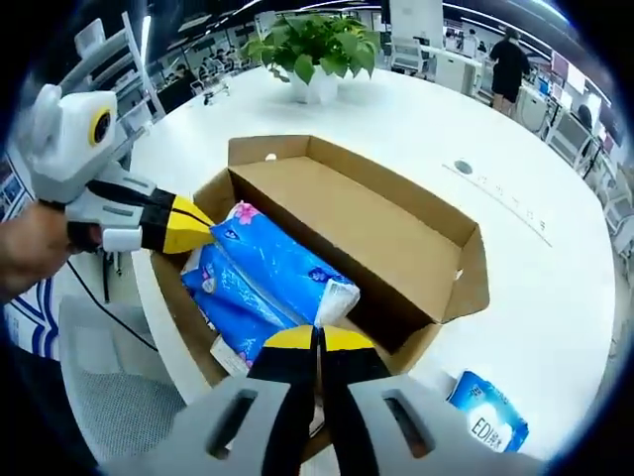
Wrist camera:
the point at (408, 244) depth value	19.5cm
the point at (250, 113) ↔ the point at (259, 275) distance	63.8cm
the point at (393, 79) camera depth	64.5cm
